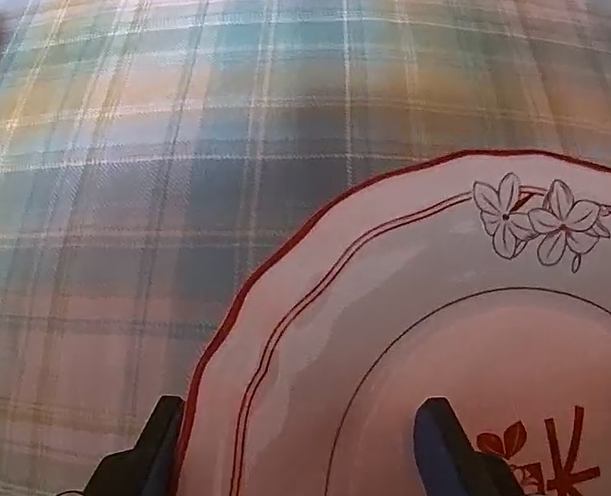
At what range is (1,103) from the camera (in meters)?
0.19

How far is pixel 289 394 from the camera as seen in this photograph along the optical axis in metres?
0.11

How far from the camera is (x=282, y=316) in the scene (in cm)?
11.6

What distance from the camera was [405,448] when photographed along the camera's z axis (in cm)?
12.3

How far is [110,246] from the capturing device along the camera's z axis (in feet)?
0.52

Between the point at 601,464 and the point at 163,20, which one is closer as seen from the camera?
the point at 601,464

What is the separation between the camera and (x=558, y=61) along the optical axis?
0.622 ft

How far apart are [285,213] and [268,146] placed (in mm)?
27

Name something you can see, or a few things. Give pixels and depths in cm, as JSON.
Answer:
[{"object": "plaid tablecloth", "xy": [215, 95], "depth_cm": 18.3}, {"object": "plate", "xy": [513, 327], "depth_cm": 13.6}]

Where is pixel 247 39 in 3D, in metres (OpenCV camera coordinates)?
(-0.023, -0.086, 0.196)

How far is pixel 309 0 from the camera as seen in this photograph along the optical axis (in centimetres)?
20.5

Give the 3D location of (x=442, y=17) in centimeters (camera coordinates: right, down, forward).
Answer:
(5.9, -10.0, 19.9)

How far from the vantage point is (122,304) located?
0.15 m

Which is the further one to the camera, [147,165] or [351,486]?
[147,165]

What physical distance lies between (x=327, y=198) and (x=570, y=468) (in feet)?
0.36

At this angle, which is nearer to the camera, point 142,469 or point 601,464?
point 142,469

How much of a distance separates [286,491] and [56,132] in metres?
0.15

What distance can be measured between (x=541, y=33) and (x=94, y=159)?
194mm
